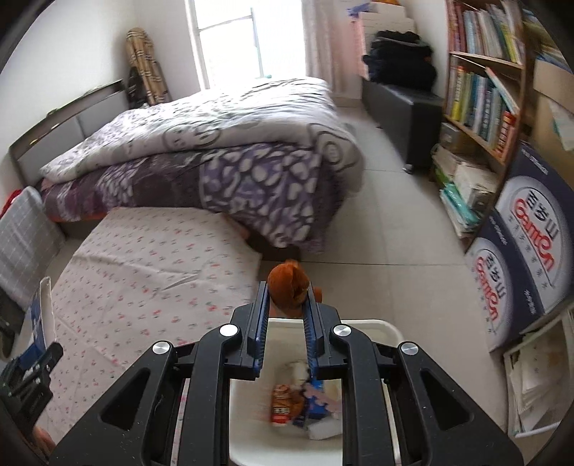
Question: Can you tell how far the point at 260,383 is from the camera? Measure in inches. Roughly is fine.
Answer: 13 inches

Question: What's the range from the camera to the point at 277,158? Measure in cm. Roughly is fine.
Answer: 45 centimetres

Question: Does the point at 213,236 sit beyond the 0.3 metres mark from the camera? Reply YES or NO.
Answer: YES

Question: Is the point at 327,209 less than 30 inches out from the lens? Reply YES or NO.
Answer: YES

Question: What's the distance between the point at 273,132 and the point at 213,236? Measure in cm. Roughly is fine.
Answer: 27 centimetres

